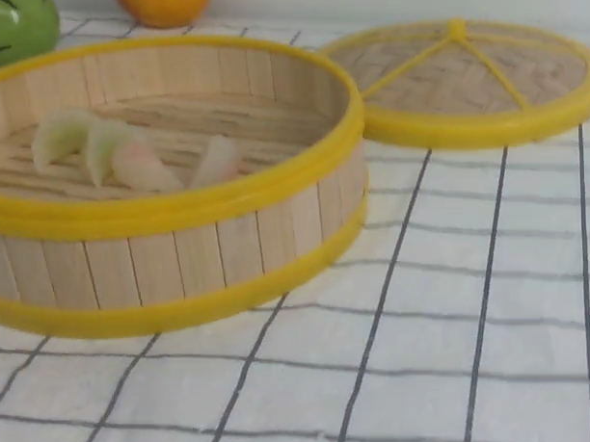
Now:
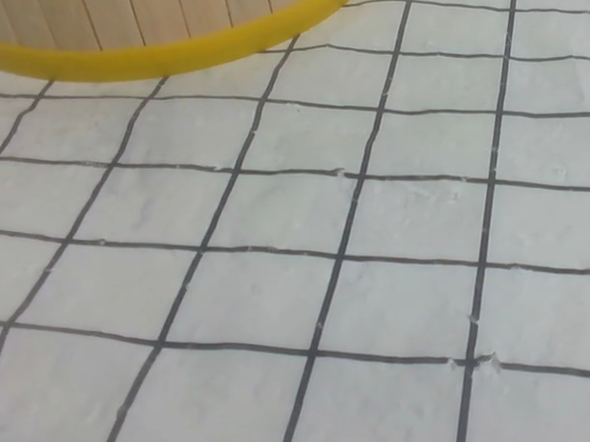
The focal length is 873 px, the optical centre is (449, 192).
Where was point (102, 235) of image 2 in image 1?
out of view
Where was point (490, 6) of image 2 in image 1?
[468, 268]
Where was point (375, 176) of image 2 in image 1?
[355, 439]
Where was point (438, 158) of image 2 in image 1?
[416, 421]
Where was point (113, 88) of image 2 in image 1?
[106, 345]
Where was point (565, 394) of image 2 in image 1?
out of view
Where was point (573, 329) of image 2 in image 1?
out of view
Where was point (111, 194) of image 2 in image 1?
out of view
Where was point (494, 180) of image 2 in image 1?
out of view
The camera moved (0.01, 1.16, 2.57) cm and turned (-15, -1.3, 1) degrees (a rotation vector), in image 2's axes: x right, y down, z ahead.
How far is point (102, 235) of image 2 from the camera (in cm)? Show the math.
Match in image 1: out of view, so can't triangulate
Estimated depth ~ 30.9 cm
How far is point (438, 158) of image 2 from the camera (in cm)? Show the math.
Match in image 1: (416, 421)
Lens distortion: small
Corrected for the turn = (416, 421) rotated by (15, 1.3, -1) degrees = (439, 188)
Shift in y = 188 - 158 = 30 px
Pixels from centre = 188 - 192 = -4 px
Depth = (focal length * move down - pixels from centre * move ahead) / shift = (873 * 1.16 - (-4) * 2.57) / 30 = (1012.68 - (-10.28)) / 30 = 1022.96 / 30 = 34.1 cm
